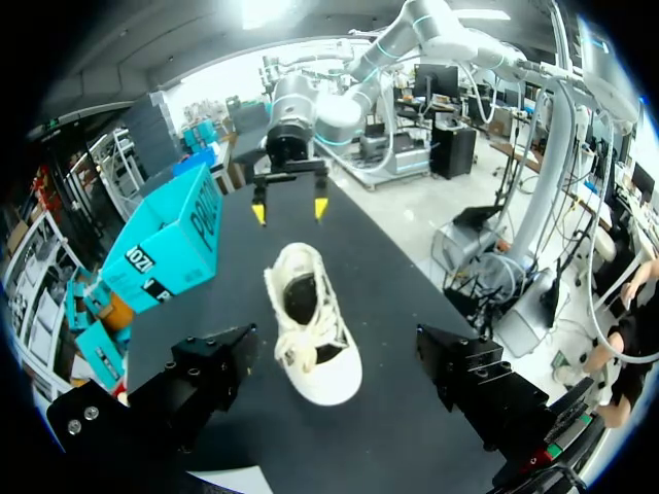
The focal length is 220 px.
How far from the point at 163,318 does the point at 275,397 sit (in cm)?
33.2

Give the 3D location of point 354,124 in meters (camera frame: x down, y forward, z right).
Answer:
(-0.296, 0.436, 0.043)

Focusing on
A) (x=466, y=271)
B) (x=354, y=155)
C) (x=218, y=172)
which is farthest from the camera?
(x=354, y=155)

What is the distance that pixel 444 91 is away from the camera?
4.960ft

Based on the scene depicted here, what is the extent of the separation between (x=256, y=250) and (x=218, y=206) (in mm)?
291

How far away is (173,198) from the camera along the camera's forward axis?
1.969ft

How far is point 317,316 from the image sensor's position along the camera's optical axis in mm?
240

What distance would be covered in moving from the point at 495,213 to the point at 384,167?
4.434 feet

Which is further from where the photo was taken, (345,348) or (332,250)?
(332,250)

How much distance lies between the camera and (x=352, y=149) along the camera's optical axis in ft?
8.624

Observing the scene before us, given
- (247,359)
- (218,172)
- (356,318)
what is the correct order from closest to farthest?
(247,359) < (356,318) < (218,172)

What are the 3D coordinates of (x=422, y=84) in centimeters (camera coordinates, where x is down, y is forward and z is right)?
(-170.7, 158.5, 87.8)

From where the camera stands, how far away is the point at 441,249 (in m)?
1.065

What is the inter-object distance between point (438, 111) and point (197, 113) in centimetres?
402.9

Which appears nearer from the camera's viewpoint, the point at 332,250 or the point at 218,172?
the point at 332,250

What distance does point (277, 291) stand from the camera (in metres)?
0.272

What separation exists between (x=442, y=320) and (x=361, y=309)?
0.418 feet

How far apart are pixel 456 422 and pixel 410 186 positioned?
6.641ft

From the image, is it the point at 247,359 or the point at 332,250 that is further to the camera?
the point at 332,250

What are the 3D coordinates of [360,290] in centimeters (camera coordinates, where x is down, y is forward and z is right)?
(6.2, 35.5, 4.1)

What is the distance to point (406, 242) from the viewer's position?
1.431 metres

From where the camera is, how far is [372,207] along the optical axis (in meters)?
1.768

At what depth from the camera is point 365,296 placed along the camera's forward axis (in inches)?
13.62
